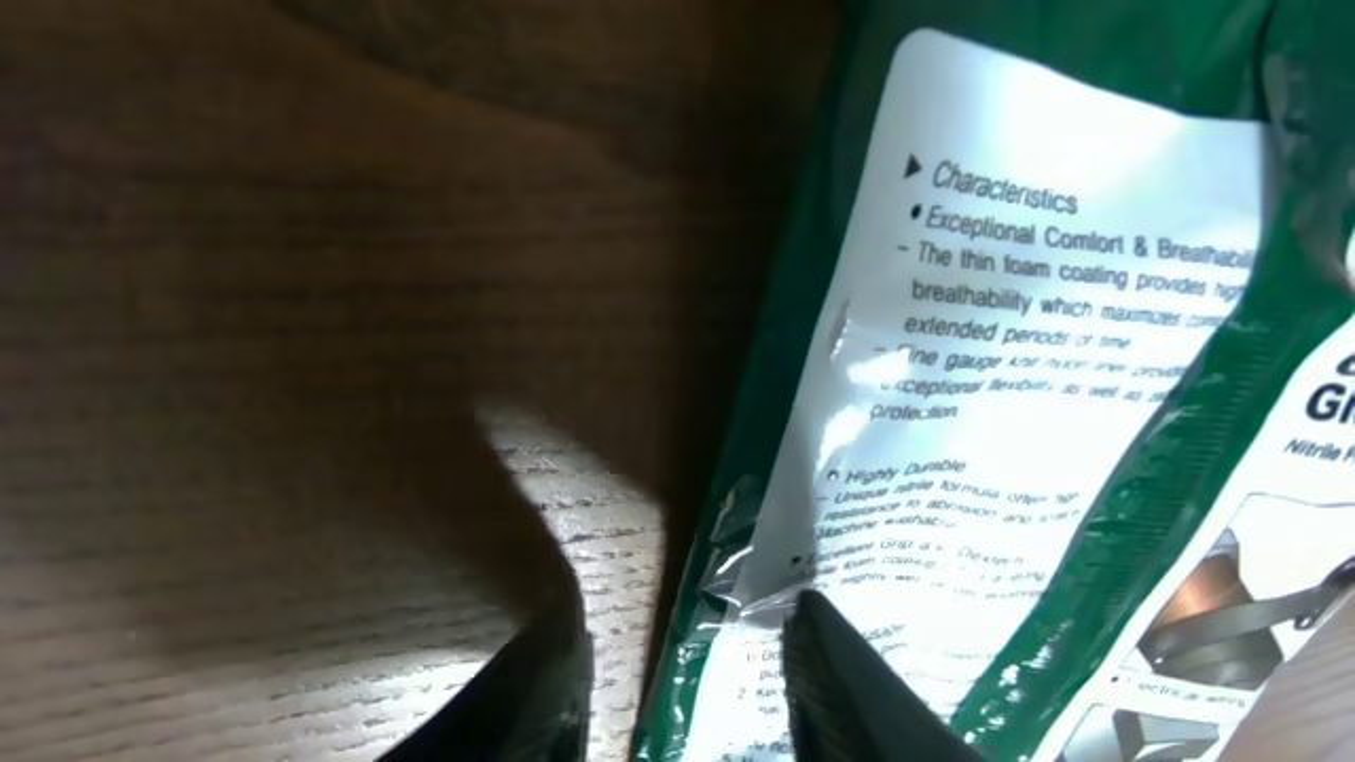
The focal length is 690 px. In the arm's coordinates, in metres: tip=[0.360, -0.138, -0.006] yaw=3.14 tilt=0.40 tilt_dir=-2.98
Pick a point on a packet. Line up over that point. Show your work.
Packet: pixel (1038, 464)
Spot straight below the gripper: (667, 610)
Gap right in the picture ≈ 0.058 m
Gap up in the picture ≈ 0.016 m
Picture right, in the arm's axes = (cos(yaw), sin(yaw)) = (cos(3.14), sin(3.14)) = (-1.000, 0.002)
Picture up, in the arm's axes = (-sin(yaw), cos(yaw)) = (-0.002, -1.000)
Move = gap right × picture right + gap up × picture up = 0.058 × (-1.000, 0.002) + 0.016 × (-0.002, -1.000) = (-0.058, -0.016) m
Goal = tip + move = (0.360, -0.138) + (-0.058, -0.016) = (0.302, -0.154) m
Length of the move = √((-0.058)² + (-0.016)²) = 0.060 m
Lined up already (within 0.02 m)? 0.060 ≥ 0.02, so no
